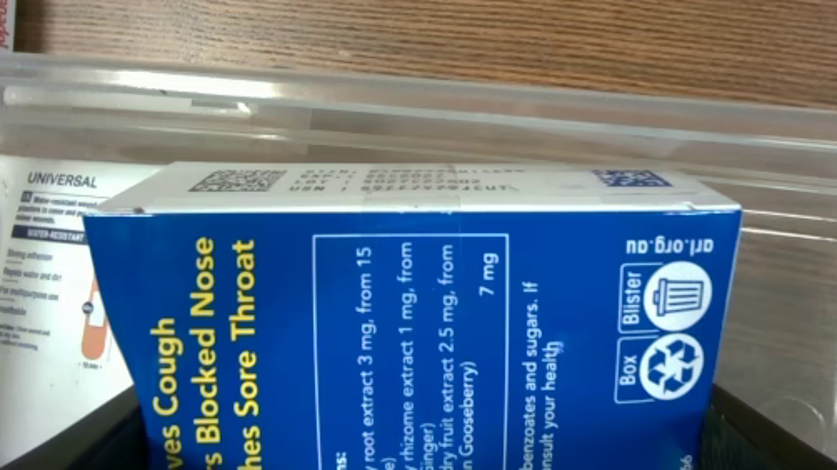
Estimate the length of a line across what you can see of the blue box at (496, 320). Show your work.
True span ≈ 7.4 cm
Edges: (108, 319), (722, 322)
Span in the image = √((722 − 108)² + (322 − 319)²) = 614 px
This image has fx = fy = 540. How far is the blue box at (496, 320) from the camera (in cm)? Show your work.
Distance from the camera = focal length × true span ÷ span in the image = 540 × 7.4 ÷ 614 = 6.5 cm
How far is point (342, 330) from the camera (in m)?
0.06
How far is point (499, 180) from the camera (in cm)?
7.4
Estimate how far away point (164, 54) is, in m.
0.19
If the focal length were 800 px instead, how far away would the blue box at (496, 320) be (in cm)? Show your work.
Distance from the camera = focal length × true span ÷ span in the image = 800 × 7.4 ÷ 614 = 9.6 cm
